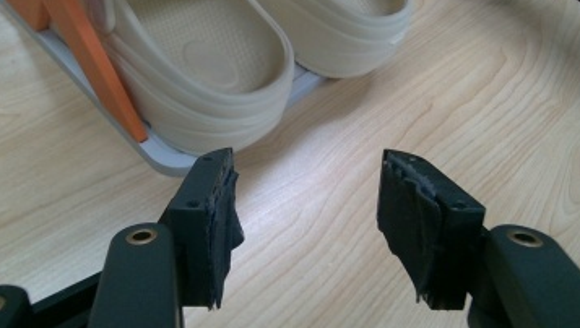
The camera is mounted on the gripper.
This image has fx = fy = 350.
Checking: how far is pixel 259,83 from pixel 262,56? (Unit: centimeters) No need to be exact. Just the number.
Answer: 2
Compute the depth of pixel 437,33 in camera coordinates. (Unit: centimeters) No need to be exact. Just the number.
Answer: 35
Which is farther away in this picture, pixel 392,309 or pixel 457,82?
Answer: pixel 457,82
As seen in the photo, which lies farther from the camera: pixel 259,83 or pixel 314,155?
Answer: pixel 314,155
